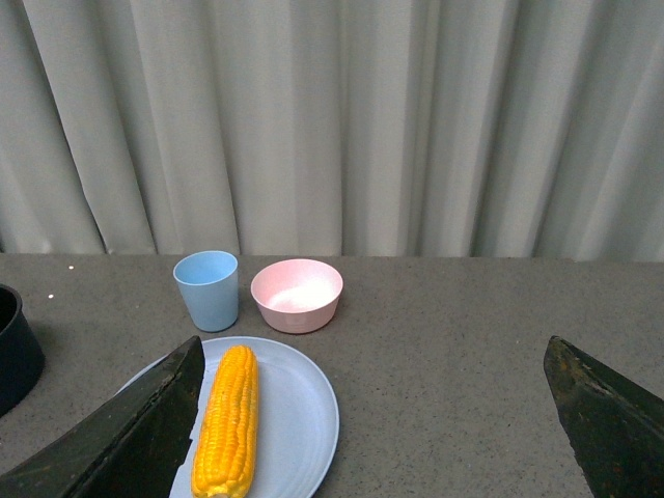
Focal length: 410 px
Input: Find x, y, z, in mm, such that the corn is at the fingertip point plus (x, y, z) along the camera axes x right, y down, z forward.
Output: [-99, 119, 250]
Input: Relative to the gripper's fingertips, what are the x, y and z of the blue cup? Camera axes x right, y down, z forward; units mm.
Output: [-155, 18, 381]
